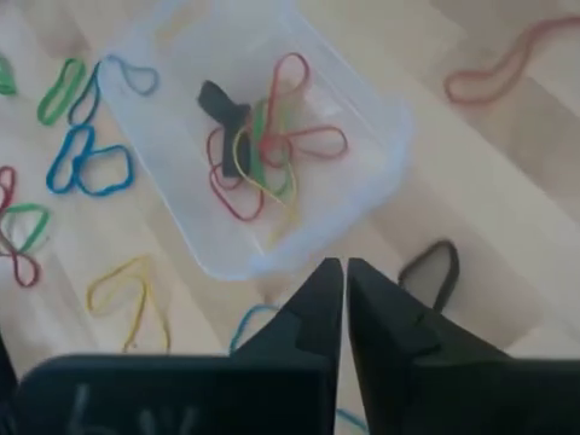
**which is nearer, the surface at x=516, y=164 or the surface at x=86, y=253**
The surface at x=516, y=164.

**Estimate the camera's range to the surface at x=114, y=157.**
The camera is 36.7cm from the surface at x=114, y=157.

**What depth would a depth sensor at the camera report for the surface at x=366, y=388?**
8.6cm, roughly.

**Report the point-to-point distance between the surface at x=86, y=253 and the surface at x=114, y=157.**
Around 9.0cm.

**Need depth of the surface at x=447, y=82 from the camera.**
Somewhere near 26.8cm.

